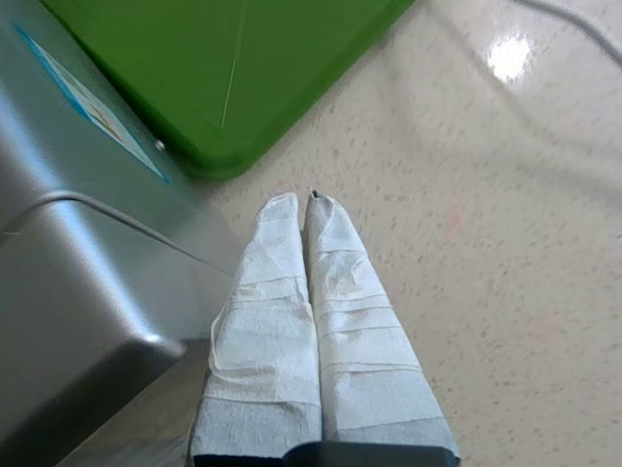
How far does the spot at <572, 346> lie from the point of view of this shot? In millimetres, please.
324mm
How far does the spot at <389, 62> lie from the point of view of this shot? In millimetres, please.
370mm
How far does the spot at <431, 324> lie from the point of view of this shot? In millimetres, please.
335mm
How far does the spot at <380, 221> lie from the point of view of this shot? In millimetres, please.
349mm
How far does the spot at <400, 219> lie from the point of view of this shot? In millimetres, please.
348mm
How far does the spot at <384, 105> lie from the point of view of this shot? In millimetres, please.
364mm
